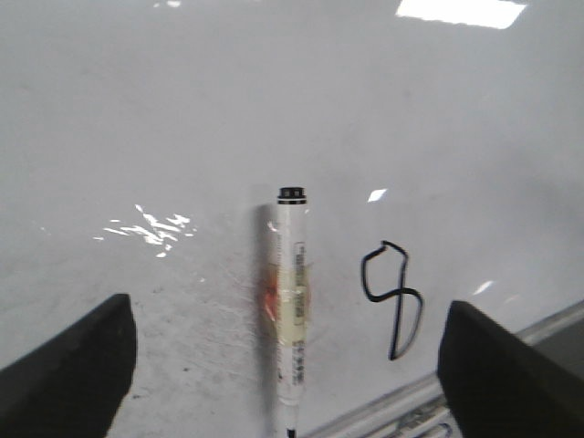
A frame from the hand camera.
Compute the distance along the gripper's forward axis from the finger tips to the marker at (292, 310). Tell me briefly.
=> 11.0cm along the approach axis.
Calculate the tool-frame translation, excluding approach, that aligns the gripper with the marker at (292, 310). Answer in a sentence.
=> Aligning the claw with the marker at (292, 310) in the gripper's own frame takes 0.2cm to the right and 6.9cm down.
